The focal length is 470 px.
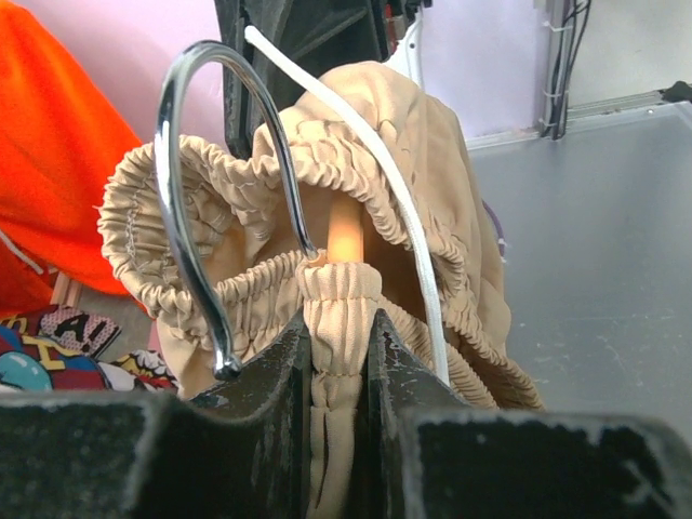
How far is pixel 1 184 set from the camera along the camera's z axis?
616mm

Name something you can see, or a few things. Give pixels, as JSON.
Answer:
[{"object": "hanger", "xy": [346, 231]}]

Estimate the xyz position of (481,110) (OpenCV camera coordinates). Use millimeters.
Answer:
(243, -265, 820)

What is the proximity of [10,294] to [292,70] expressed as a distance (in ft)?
2.46

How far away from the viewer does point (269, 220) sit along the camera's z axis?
144 millimetres

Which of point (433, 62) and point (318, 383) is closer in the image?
point (318, 383)

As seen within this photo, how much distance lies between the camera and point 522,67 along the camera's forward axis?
2.504 ft

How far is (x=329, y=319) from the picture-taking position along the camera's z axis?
0.11 metres

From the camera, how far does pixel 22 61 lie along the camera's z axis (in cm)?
54.0

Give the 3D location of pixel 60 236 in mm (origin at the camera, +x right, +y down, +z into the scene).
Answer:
(-414, -33, 691)

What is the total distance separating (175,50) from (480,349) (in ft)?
2.44

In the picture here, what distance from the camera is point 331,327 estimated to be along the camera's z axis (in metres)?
0.11

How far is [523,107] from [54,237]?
0.79 meters

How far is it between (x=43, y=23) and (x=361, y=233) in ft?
2.68

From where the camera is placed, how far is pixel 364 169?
147 millimetres

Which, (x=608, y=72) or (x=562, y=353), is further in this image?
(x=608, y=72)

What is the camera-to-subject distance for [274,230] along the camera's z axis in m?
0.15

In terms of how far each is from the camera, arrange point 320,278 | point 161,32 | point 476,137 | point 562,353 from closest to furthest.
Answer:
point 320,278, point 562,353, point 161,32, point 476,137
